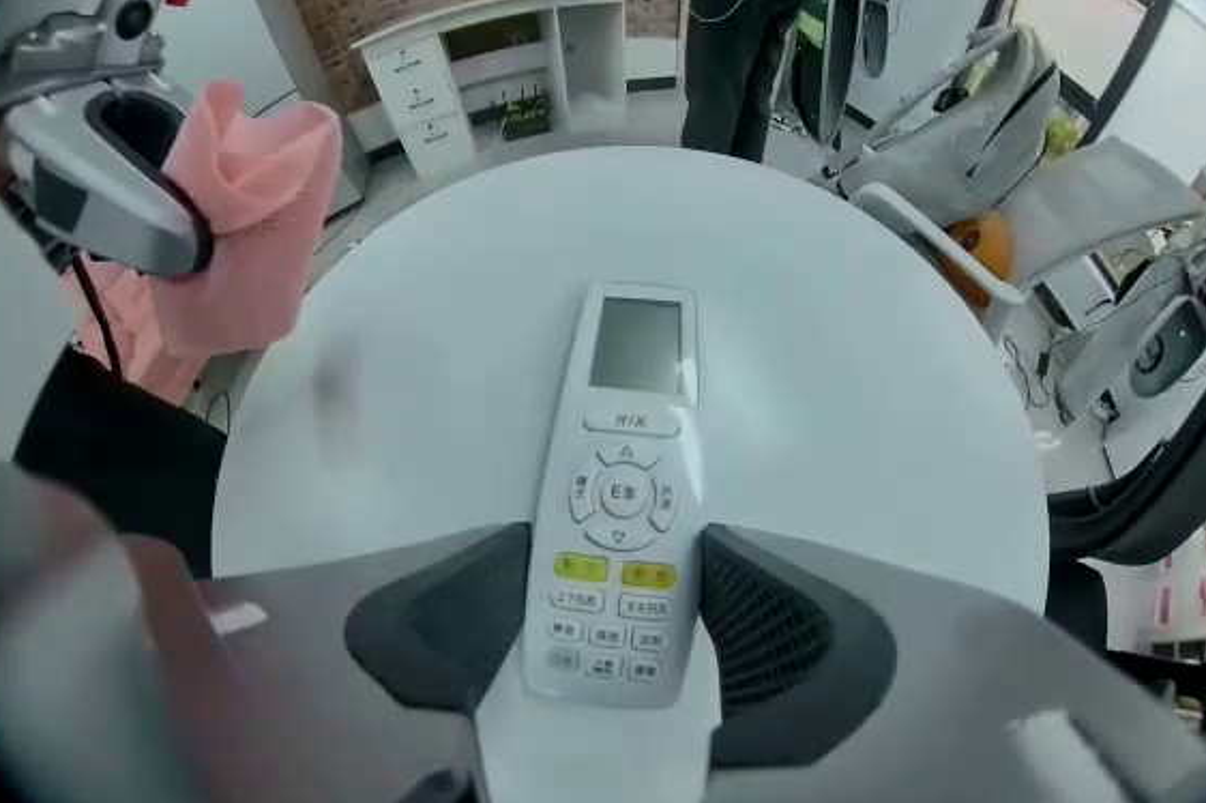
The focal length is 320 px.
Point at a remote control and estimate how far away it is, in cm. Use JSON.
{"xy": [619, 514], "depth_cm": 10.5}
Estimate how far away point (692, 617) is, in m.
0.09
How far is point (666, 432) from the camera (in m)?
0.11
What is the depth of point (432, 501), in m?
0.11
